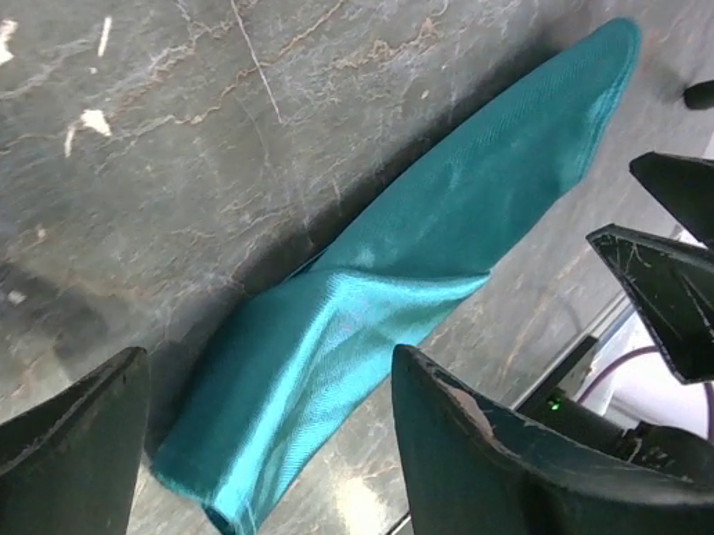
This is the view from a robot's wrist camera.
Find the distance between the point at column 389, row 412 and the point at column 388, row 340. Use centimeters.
9.5 centimeters.
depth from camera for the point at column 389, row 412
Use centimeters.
31.1 centimeters.
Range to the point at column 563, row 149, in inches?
10.6 inches.
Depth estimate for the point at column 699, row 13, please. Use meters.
0.409 meters.
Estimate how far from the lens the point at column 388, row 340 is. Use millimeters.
228 millimeters.
